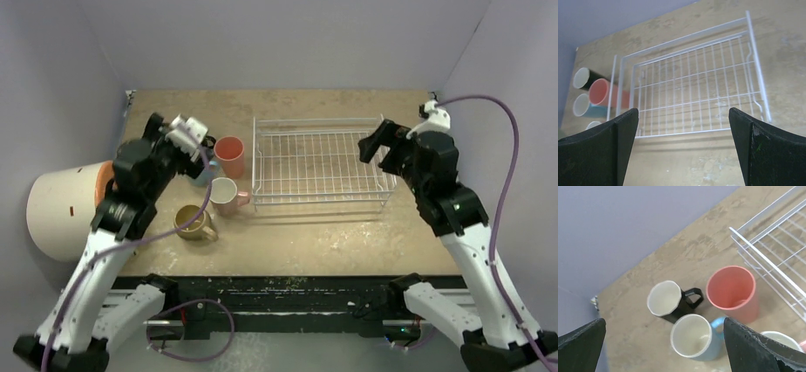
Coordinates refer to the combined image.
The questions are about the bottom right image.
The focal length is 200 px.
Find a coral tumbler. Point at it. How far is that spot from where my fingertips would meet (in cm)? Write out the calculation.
Where the fingertips would meet: pixel (663, 322), depth ≈ 14.8 cm
Coral tumbler: pixel (733, 292), depth ≈ 41.6 cm
Forward = object depth − fingertip depth = 41.6 − 14.8 = 26.8 cm
Right of the fingertips ≈ 12.9 cm
Down from the fingertips ≈ -1.6 cm
Distance = √(forward² + right² + down²) = √(26.8² + 12.9² + (-1.6)²) = 29.8 cm
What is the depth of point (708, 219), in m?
0.64
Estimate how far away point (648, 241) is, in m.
0.67
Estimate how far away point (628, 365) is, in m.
0.53
